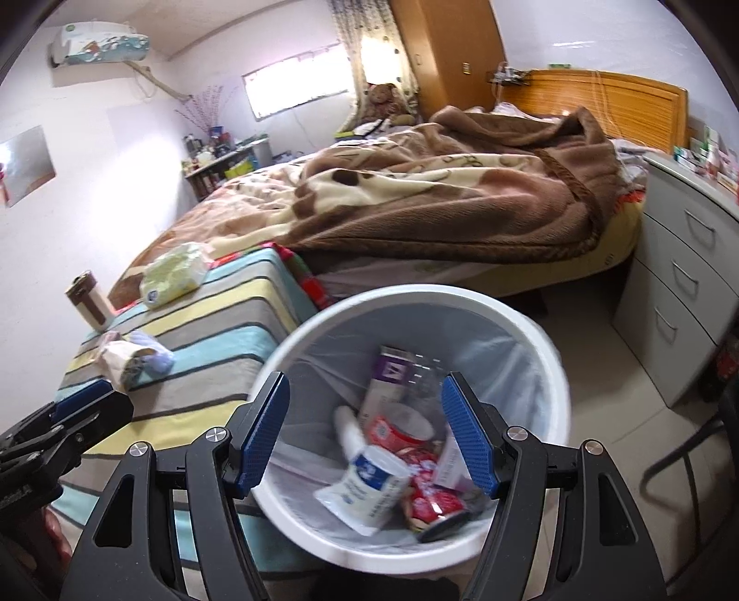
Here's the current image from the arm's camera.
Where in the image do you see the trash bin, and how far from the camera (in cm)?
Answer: 550,352, 17 cm
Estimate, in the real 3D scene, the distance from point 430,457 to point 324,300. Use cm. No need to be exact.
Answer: 36
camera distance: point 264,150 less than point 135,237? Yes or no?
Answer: No.
